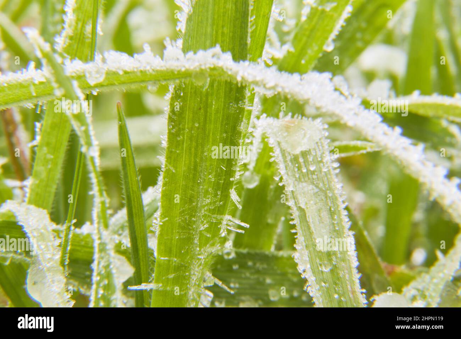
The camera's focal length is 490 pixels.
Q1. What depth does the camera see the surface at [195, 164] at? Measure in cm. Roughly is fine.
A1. 6

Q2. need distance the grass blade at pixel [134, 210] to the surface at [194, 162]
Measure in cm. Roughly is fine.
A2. 1

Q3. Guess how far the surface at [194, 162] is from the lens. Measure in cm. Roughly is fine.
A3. 6

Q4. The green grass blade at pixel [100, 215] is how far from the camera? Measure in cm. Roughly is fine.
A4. 6

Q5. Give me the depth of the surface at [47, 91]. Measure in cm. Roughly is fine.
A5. 6

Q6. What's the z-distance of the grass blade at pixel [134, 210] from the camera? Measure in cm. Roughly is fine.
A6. 6

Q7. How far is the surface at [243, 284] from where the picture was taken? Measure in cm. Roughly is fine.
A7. 7

